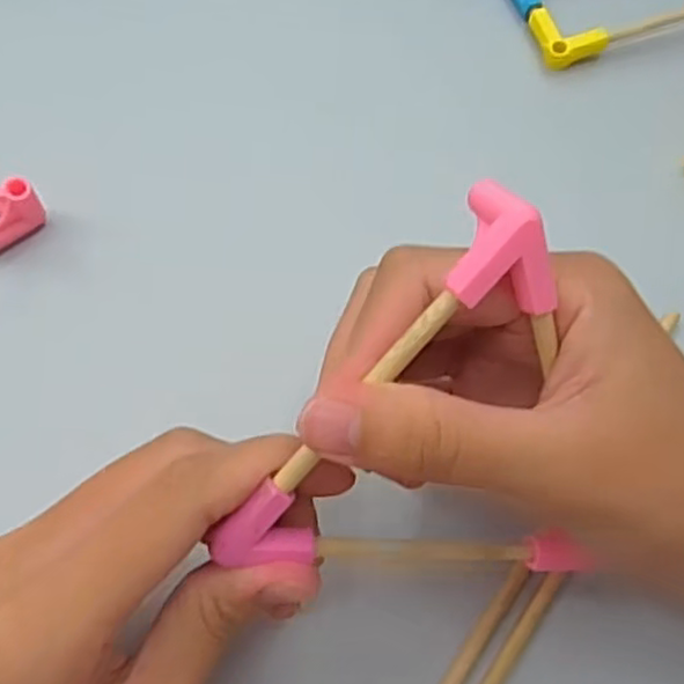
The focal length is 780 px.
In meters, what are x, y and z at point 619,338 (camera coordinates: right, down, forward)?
(0.064, 0.000, 0.175)

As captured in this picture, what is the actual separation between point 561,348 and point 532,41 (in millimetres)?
202

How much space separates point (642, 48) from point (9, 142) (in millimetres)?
257

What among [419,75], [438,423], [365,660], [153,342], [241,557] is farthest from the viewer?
[419,75]

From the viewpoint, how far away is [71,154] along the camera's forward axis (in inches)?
11.91

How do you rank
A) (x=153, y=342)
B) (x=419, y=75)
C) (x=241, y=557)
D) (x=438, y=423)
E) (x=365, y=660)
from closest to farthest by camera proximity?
(x=438, y=423), (x=241, y=557), (x=365, y=660), (x=153, y=342), (x=419, y=75)

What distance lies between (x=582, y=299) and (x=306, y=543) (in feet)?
0.284

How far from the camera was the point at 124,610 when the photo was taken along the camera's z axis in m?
0.167

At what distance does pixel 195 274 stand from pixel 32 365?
66mm

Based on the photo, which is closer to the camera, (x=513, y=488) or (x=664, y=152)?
(x=513, y=488)

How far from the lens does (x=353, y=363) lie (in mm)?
177

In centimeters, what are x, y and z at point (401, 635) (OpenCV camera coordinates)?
(1.8, 9.0, 23.5)

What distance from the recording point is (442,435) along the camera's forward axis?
16.1 centimetres

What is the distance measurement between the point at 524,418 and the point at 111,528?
3.64 inches

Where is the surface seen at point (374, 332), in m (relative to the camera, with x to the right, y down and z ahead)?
(0.008, -0.002, 0.178)

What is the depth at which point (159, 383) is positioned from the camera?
29.8cm

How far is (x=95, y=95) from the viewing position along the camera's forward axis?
1.016 feet

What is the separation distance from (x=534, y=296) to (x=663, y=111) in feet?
0.628

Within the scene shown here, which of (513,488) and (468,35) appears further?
(468,35)

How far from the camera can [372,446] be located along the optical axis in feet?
0.542

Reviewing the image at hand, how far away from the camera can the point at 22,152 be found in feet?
0.983

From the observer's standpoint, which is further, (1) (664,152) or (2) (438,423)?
(1) (664,152)

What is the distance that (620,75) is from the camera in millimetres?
323
